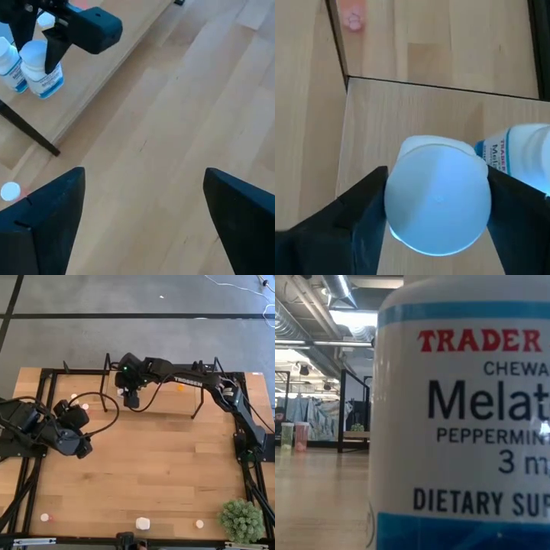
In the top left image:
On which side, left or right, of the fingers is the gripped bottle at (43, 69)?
left
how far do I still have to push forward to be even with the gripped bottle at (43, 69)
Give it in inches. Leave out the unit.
9.9
